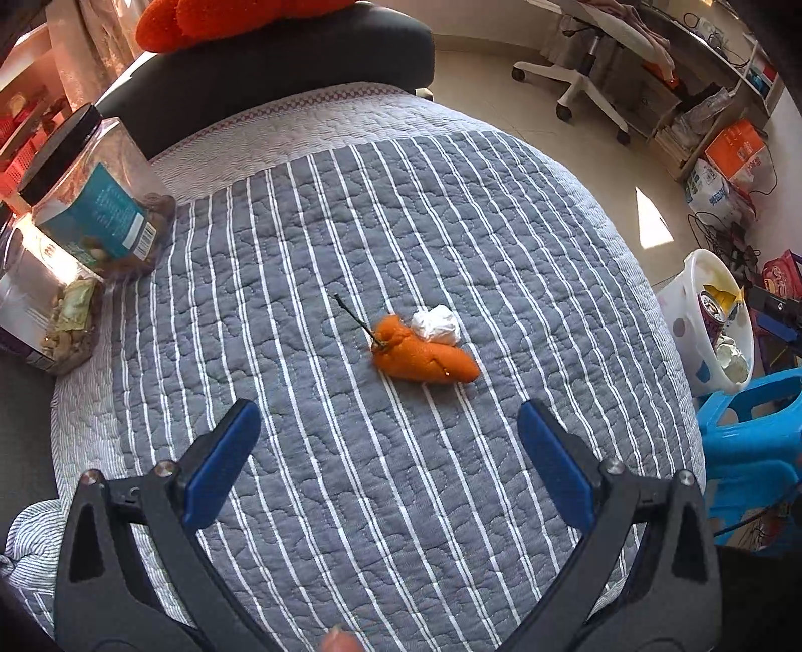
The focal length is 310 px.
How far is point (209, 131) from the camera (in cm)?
29.6
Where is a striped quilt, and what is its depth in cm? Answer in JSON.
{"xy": [388, 508], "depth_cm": 16.8}
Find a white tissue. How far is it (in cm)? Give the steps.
Pixel: (435, 324)
Edge pixels: (412, 318), (458, 327)
Apparent span = √((458 − 412)² + (327 − 318)²) = 47 px
Physical span ≈ 3.1 cm
Depth = focal length × physical span ÷ apparent span = 310 × 3.1 ÷ 47 = 20.4 cm
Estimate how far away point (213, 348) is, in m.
0.203
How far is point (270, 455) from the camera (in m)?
0.179
